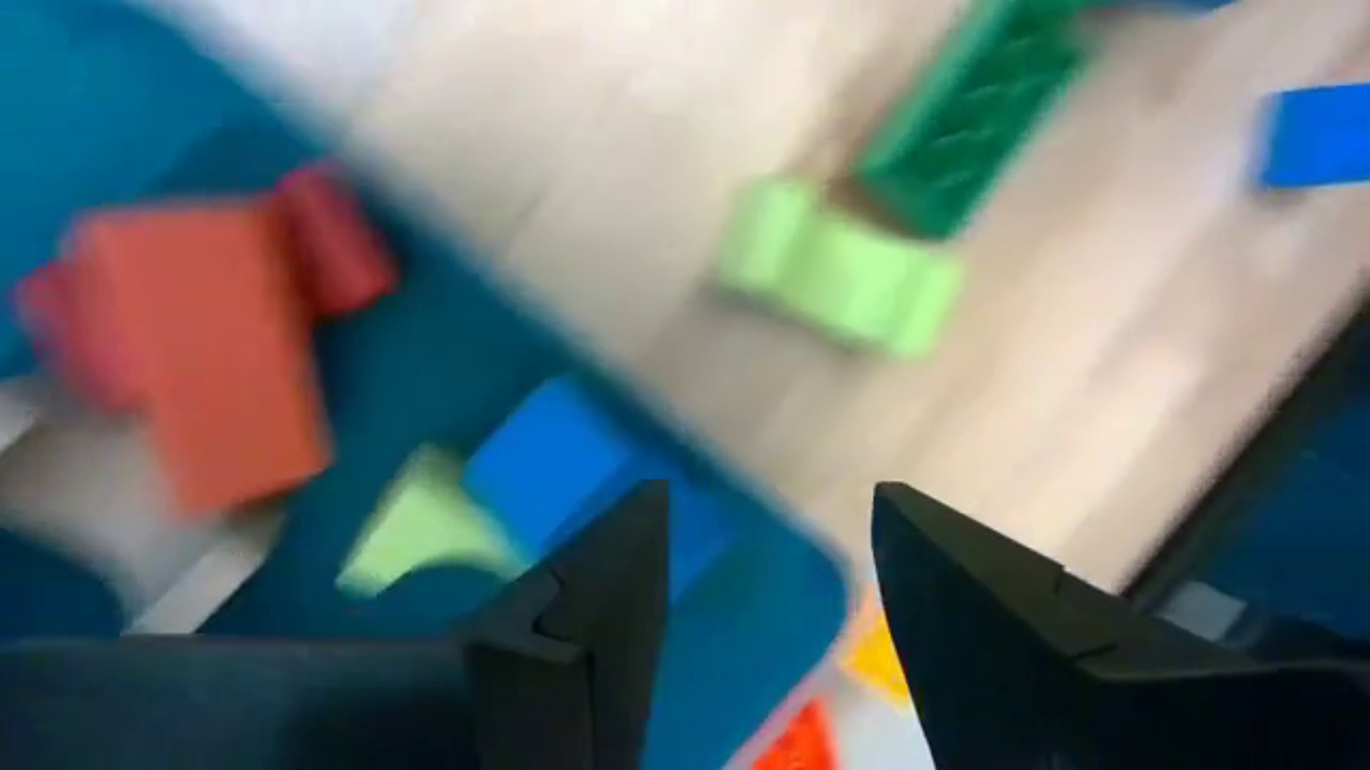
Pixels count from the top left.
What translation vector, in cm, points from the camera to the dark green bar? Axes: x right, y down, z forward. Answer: (7.7, -7.7, 18.7)
